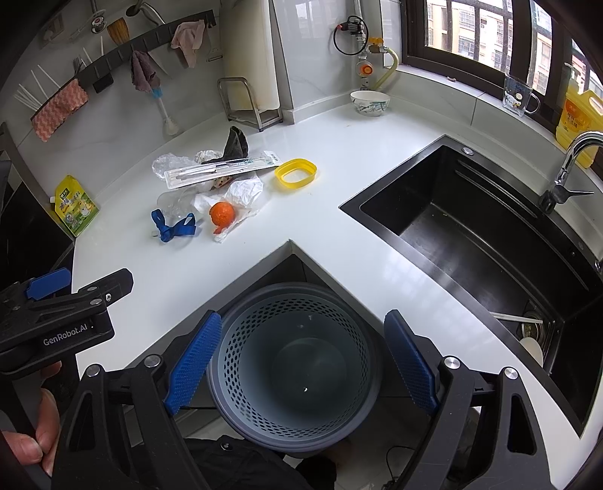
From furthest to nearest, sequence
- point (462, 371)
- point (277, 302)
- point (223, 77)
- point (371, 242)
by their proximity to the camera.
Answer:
point (223, 77)
point (277, 302)
point (371, 242)
point (462, 371)

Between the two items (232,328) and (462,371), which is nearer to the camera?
(462,371)

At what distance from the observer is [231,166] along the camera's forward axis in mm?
407

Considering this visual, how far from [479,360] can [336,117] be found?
655mm

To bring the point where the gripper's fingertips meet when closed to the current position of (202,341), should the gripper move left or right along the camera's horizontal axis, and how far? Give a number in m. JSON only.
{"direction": "left", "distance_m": 0.047}

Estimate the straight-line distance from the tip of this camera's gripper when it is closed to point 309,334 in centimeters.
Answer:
42.7

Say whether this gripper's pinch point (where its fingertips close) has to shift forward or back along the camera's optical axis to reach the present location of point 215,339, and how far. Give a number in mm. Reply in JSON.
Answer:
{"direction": "back", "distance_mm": 21}

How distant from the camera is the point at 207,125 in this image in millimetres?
641

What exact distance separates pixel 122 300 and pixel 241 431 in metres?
0.297

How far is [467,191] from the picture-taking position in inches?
18.79

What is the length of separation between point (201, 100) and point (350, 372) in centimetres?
88.6

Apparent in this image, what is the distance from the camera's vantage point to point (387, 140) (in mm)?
476

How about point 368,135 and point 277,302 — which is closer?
point 277,302

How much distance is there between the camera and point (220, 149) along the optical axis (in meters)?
0.547

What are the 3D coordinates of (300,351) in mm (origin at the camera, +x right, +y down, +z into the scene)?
(-5, 236, 548)

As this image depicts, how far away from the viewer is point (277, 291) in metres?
0.372

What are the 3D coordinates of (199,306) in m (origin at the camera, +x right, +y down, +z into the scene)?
(-0.145, 0.069, 0.296)

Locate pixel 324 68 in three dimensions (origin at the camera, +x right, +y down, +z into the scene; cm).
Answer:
(6.4, -54.7, 50.6)

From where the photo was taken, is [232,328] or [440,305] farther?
[232,328]

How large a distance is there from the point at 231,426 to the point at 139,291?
264 millimetres

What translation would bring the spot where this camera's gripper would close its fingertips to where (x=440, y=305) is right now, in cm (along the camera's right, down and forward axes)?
(17.4, 2.4, 12.3)

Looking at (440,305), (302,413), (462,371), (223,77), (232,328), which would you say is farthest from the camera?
(223,77)

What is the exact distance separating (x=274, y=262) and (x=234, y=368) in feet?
0.686

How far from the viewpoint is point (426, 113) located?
52.7 centimetres

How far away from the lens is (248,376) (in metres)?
0.419

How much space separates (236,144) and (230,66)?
1.110ft

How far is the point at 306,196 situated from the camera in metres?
0.391
